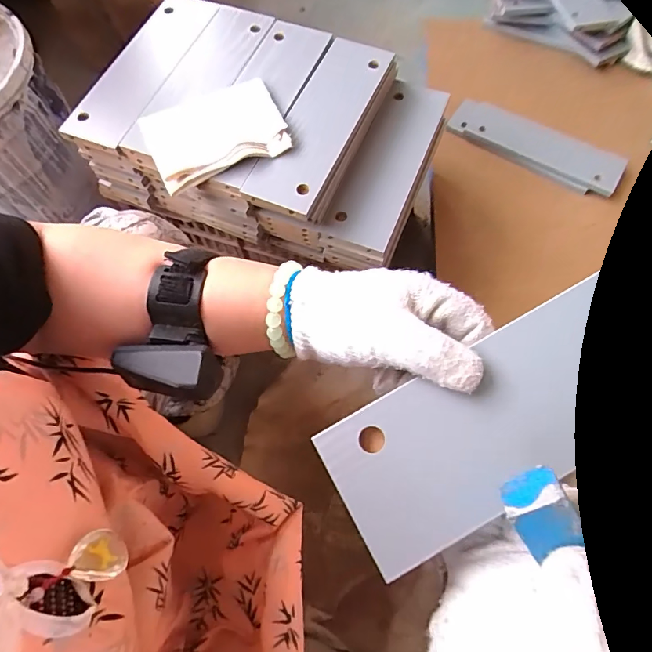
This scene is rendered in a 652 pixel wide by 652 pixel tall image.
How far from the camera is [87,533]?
0.224 m

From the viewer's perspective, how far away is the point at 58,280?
0.294m

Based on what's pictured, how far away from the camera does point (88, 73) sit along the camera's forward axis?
112.1 cm

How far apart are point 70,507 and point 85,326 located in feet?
0.406

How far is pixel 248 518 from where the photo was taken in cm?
42.7

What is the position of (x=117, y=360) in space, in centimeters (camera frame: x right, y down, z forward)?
(-13.6, 2.3, 28.8)

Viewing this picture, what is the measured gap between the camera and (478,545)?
9.51 inches

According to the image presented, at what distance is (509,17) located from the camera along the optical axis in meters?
0.859

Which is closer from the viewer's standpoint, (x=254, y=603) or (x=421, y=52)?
(x=254, y=603)

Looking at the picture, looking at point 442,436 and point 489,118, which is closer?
point 442,436

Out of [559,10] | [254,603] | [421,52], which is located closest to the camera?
[254,603]

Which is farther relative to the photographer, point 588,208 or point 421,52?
point 421,52

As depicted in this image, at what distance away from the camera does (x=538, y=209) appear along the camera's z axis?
0.734m

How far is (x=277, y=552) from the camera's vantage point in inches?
14.63

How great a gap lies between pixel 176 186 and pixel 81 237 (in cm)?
23.0

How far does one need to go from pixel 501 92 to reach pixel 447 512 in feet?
3.476

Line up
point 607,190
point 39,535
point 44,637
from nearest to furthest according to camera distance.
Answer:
point 44,637 → point 39,535 → point 607,190

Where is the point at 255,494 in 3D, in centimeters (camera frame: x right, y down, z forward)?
(-6.1, 14.5, 37.7)

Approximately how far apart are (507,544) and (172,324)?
9.36 inches

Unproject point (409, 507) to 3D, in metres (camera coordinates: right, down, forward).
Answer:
(0.044, 0.096, 0.233)

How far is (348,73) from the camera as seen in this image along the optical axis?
1.905ft

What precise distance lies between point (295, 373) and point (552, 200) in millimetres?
523

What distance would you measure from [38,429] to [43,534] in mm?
53
